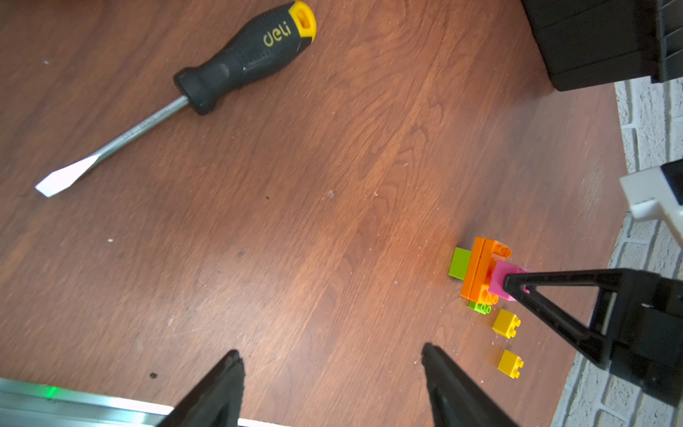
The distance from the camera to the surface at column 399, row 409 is 26.9cm.
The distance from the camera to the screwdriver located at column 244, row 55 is 13.1cm.
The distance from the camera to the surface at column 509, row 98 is 30.0cm.
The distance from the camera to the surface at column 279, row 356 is 19.0cm.
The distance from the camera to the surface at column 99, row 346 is 13.5cm.
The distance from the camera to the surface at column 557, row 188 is 39.9cm.
